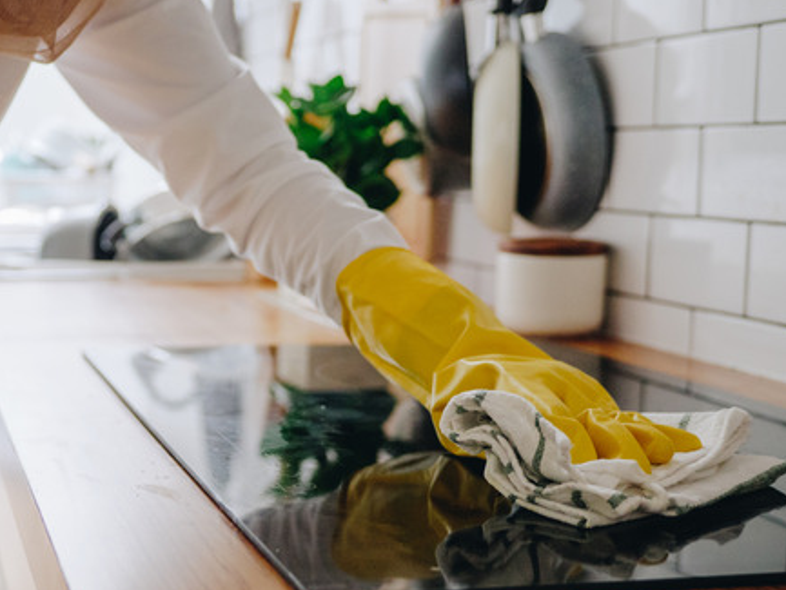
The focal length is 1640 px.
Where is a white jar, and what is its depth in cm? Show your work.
Position in the image: (550, 285)
Edge pixels: (494, 284), (605, 287)
Size in pixels = sqrt((605 - 494)^2 + (287 - 284)^2) = 111 px
Real size ≈ 10.8 cm
Depth = focal length * real size / size in pixels = 1640 * 10.8 / 111 = 159.6 cm
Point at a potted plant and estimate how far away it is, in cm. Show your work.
Position in the image: (353, 138)
Edge pixels: (284, 88), (400, 191)
Size in pixels = sqrt((400 - 284)^2 + (191 - 88)^2) = 155 px
Real size ≈ 17.7 cm
Depth = focal length * real size / size in pixels = 1640 * 17.7 / 155 = 187.3 cm
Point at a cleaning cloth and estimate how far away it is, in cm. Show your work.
Position in the image: (603, 481)
Edge pixels: (440, 431), (777, 478)
Size in pixels = sqrt((777 - 440)^2 + (478 - 431)^2) = 340 px
Real size ≈ 21.5 cm
Depth = focal length * real size / size in pixels = 1640 * 21.5 / 340 = 103.7 cm
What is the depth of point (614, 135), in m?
1.602
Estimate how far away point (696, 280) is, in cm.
150.2
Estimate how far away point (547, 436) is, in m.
1.017
